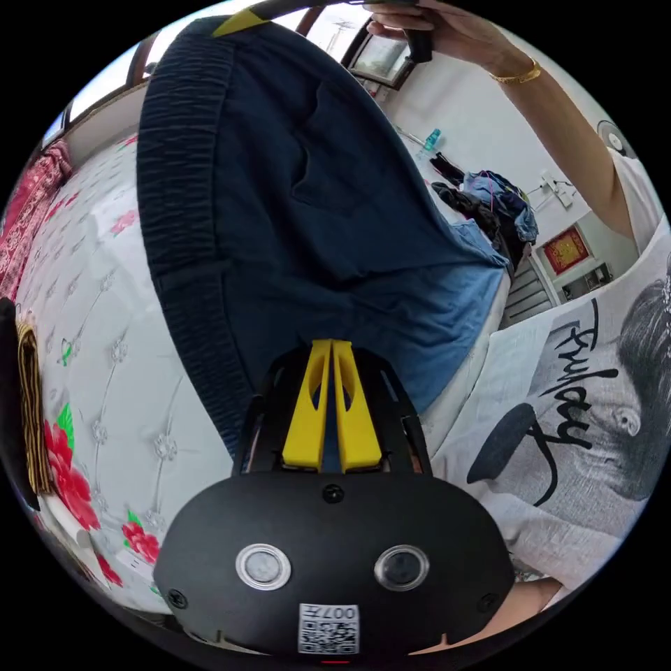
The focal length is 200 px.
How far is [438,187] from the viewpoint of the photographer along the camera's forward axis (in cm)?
53.0

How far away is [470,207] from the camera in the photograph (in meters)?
0.518

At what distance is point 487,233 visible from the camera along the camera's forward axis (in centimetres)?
51.8

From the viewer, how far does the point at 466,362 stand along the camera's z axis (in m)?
0.289

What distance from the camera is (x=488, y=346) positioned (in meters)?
0.317
